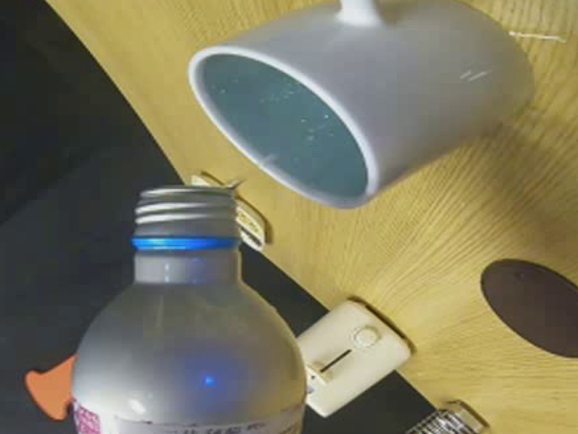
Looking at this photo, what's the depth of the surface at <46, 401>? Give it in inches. 31.7 in.
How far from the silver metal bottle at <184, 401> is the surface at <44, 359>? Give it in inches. 39.3 in.
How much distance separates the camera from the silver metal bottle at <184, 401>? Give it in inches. 3.2 in.
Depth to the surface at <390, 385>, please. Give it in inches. 33.6 in.
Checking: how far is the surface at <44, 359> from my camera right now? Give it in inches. 33.3 in.
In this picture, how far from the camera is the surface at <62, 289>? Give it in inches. 36.0 in.
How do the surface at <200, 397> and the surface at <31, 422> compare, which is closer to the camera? The surface at <200, 397>.
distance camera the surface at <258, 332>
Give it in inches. 3.9 in.
